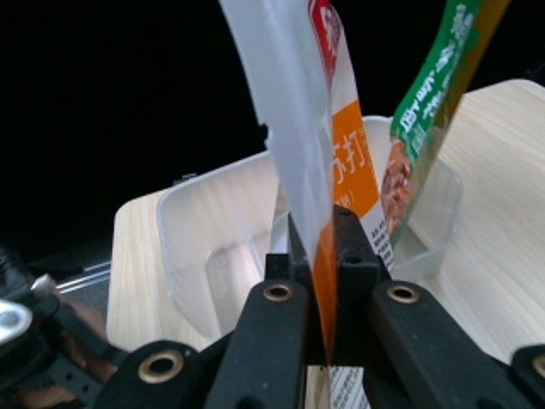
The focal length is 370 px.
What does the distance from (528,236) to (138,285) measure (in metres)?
0.390

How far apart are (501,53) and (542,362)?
1428 mm

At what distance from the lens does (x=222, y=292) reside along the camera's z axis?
36.6 cm

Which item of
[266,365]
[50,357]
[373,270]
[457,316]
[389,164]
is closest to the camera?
[266,365]

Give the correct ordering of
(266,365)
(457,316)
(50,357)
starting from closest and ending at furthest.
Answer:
(266,365) → (50,357) → (457,316)

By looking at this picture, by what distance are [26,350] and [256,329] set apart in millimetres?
172

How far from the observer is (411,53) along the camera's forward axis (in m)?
1.064

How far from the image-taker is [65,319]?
0.635 ft

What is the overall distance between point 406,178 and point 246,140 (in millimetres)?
839

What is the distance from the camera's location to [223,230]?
39.0 centimetres

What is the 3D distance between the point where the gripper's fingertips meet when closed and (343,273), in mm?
39

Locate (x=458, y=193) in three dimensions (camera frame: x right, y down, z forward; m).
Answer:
(0.147, -0.009, 0.287)

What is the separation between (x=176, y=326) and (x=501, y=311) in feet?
0.933

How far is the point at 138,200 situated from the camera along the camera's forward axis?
49.5 cm

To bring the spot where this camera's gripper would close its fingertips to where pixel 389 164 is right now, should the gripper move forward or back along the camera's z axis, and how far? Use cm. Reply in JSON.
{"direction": "forward", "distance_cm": 22.6}

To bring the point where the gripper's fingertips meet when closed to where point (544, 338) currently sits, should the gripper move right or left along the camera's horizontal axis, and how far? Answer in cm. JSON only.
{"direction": "right", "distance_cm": 19.6}

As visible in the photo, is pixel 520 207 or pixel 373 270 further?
pixel 520 207

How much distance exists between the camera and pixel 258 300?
0.069 meters

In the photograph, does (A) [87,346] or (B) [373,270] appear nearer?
(B) [373,270]

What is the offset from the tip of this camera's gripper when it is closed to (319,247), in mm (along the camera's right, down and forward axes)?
(-2, 2, -37)

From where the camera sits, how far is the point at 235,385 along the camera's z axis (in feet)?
0.161

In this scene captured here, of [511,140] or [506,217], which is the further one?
[511,140]

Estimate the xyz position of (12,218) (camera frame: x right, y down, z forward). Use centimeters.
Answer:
(-73.4, 4.1, 106.1)

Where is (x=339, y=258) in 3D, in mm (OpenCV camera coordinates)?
(14, 11, 77)

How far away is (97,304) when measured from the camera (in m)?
1.231

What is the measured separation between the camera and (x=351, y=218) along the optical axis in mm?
96

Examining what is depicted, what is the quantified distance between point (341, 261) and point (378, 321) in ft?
0.046
